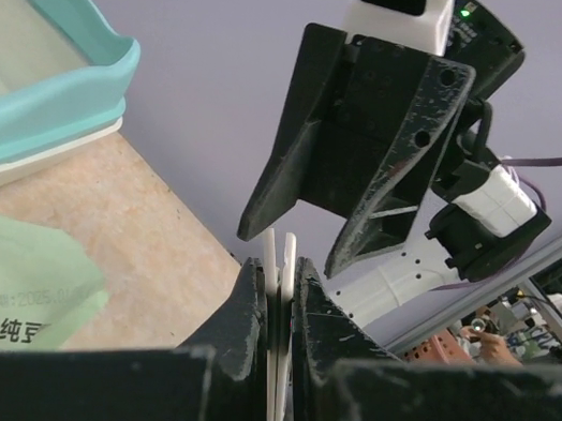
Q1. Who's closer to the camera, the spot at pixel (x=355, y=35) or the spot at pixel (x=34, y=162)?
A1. the spot at pixel (x=355, y=35)

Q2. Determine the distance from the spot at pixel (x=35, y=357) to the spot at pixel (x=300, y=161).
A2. Best guess: 222 millimeters.

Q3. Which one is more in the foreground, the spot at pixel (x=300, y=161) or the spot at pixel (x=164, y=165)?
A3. Should be the spot at pixel (x=300, y=161).

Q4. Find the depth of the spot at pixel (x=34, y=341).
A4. Its depth is about 253 millimeters.

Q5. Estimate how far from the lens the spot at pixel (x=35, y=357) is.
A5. Close to 33 millimeters.

